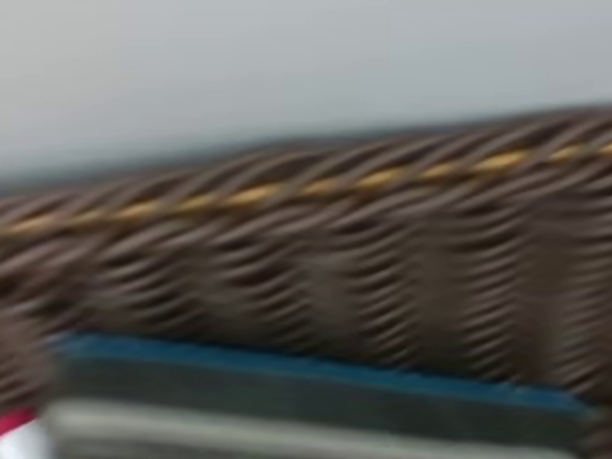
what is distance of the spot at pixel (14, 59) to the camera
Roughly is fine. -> Around 11in.
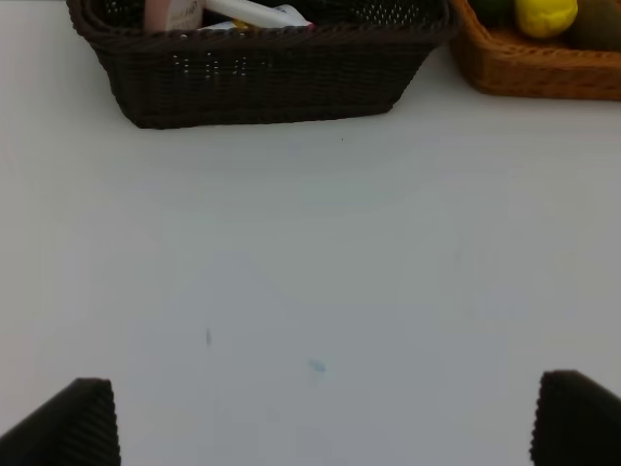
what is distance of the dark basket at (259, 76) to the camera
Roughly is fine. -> Around 20in.
